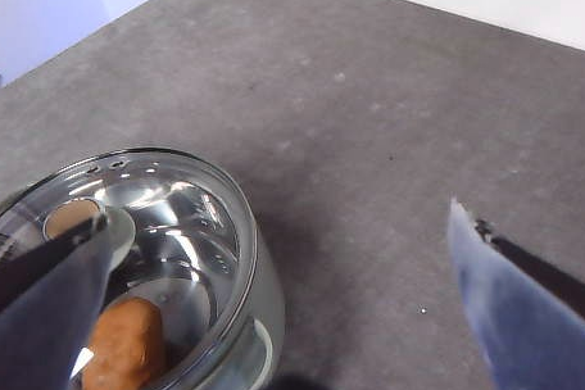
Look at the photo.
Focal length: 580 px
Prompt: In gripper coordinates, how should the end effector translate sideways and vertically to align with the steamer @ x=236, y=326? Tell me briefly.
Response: It's 31 mm left and 202 mm down.

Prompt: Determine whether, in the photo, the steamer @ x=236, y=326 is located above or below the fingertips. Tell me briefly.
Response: The steamer @ x=236, y=326 appears below the fingertips in the photo.

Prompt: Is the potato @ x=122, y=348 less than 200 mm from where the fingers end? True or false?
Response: false

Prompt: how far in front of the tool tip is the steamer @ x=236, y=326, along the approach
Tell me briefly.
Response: Something like 200 mm.

